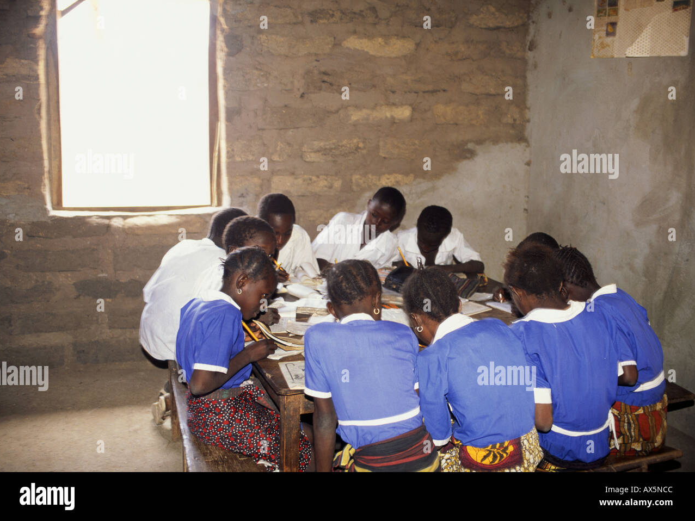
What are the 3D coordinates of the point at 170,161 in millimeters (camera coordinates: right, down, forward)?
(-1414, -794, 4465)

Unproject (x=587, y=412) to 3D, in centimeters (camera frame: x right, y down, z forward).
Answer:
(85, 54, 198)

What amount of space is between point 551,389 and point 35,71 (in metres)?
4.01

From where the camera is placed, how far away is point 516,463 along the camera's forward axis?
1.89m

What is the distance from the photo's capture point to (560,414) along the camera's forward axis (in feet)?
6.54

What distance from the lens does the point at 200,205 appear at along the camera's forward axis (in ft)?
15.0

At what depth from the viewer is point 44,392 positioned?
155 inches

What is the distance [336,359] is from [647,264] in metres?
2.68

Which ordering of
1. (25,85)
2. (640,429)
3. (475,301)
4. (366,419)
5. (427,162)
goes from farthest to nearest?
(427,162)
(25,85)
(475,301)
(640,429)
(366,419)

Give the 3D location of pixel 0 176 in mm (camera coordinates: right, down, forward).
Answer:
(-2502, -607, 4029)

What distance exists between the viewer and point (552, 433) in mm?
2053

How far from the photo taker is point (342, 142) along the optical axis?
4.64 m

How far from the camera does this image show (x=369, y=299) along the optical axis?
197 cm

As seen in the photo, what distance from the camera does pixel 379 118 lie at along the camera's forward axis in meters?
4.68

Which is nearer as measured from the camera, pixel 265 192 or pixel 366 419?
pixel 366 419

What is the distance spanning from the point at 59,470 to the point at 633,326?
2.90 m

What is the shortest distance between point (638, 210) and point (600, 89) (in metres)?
1.01

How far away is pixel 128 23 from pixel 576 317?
3886mm

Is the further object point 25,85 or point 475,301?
point 25,85

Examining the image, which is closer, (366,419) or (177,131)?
(366,419)

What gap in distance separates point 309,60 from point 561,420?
3475 millimetres

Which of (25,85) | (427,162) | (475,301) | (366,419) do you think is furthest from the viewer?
(427,162)

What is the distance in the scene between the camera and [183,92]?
174 inches
